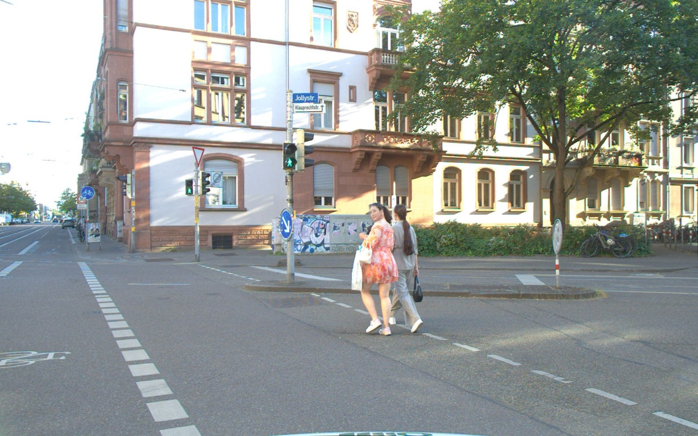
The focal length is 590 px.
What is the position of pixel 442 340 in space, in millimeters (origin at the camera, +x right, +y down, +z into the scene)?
(1111, 1532, 7462)

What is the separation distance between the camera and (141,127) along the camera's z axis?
26143 millimetres

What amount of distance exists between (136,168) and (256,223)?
19.6ft

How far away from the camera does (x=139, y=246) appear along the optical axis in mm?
25892

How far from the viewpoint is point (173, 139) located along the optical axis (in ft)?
87.2

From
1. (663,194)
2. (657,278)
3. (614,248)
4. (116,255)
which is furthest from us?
(663,194)

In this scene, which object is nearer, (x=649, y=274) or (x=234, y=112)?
(x=649, y=274)

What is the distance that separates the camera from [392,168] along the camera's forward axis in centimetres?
3165

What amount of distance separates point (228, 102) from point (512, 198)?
706 inches

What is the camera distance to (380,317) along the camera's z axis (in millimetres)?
7786

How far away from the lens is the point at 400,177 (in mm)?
32033

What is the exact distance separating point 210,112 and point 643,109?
21.4 meters

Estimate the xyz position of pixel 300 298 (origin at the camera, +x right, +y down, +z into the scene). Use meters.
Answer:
(-1.03, 1.53, 11.19)

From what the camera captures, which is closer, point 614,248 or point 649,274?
point 649,274

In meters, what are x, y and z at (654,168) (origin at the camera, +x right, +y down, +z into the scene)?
(20.86, -3.06, 40.84)

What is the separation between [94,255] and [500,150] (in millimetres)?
22829

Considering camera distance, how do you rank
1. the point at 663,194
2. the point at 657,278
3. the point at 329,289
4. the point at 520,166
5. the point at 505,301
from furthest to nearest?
the point at 663,194, the point at 520,166, the point at 657,278, the point at 329,289, the point at 505,301

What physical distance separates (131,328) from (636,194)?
39.2 metres

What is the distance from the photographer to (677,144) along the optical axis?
4205cm

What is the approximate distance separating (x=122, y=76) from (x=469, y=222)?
1787 cm

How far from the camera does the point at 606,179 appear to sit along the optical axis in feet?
127

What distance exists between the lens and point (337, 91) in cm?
3019

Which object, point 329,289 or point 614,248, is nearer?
point 329,289
